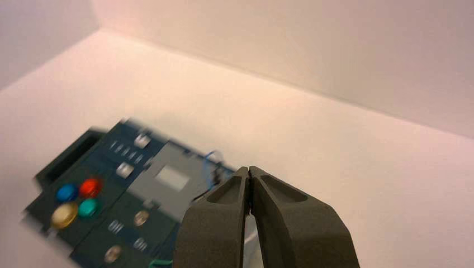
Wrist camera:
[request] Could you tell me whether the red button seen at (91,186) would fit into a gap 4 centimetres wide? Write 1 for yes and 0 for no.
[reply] 1
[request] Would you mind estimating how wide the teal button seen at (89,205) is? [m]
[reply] 0.026 metres
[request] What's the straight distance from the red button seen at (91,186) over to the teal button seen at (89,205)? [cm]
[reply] 2.9 centimetres
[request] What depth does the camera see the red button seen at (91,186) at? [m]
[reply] 0.350 metres
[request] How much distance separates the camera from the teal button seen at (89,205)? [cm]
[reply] 33.4 centimetres
